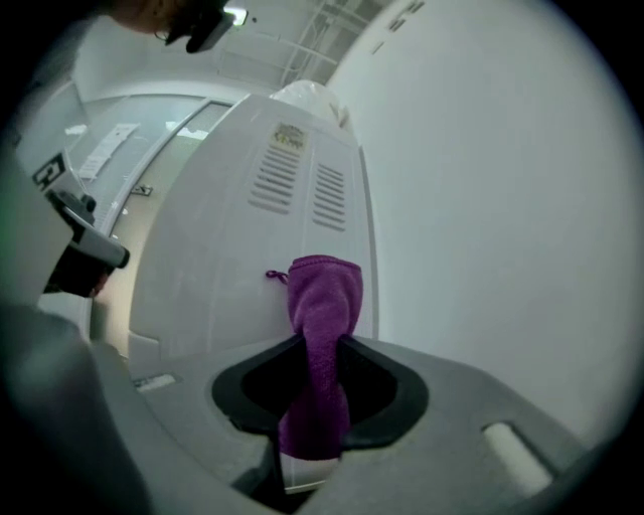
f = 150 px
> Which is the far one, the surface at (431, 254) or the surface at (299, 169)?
surface at (299, 169)
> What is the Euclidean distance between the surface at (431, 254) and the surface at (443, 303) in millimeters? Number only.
59
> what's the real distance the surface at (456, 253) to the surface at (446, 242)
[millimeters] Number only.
18
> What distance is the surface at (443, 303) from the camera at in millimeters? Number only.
140
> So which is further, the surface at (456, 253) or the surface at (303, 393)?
surface at (456, 253)
